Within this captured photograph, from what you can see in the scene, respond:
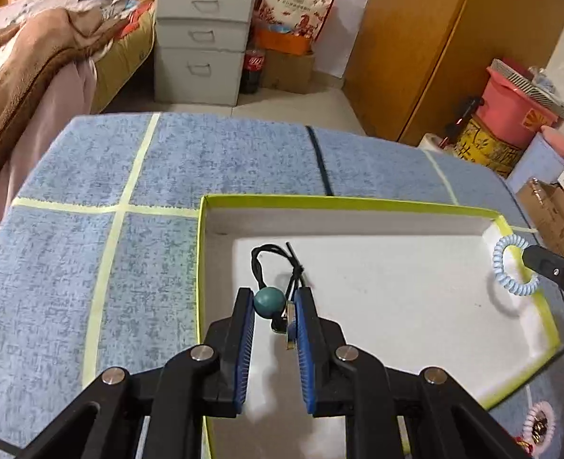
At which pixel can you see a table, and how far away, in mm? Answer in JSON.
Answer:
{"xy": [86, 256], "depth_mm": 150}

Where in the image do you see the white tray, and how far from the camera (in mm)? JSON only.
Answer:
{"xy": [396, 214], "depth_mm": 203}

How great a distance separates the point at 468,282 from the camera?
20.7 cm

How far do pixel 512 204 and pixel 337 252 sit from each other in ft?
1.03

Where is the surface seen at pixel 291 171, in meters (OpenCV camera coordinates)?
(0.008, -0.047, 0.239)

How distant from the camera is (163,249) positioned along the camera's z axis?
0.17 m

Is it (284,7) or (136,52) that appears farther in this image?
(284,7)

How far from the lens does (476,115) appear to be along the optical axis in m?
0.84

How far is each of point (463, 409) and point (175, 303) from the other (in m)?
0.14

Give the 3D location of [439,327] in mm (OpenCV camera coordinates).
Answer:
(110, 69, 175)

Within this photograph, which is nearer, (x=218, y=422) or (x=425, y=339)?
(x=218, y=422)

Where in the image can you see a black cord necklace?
(272, 269)

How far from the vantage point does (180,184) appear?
0.668ft

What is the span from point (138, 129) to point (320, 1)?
1.35 metres

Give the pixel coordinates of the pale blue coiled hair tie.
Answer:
(511, 265)

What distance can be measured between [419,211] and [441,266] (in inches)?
1.93

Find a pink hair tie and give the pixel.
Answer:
[538,424]

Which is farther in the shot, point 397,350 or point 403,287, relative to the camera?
point 403,287

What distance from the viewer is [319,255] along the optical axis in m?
0.19

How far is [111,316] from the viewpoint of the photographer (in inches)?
5.28

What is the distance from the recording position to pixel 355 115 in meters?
1.43

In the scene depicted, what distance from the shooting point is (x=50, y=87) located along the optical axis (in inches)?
14.72
